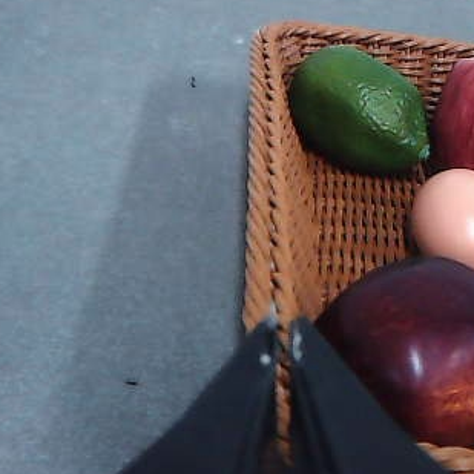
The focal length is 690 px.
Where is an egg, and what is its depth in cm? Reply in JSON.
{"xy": [462, 217], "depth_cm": 29.3}
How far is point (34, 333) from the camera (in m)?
0.267
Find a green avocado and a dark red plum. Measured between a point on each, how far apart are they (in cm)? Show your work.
Green avocado: at (361, 106), depth ≈ 35.0 cm
Dark red plum: at (434, 345), depth ≈ 20.0 cm
Difference in the image plane ≈ 8.3 cm
Depth difference = 35.0 - 20.0 = 15.0 cm
Straight-line distance = sqrt(difference in the image plane^2 + depth difference^2) = sqrt(8.3^2 + 15.0^2) = 17.1 cm
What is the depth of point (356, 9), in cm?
63.5
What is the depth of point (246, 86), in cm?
46.9
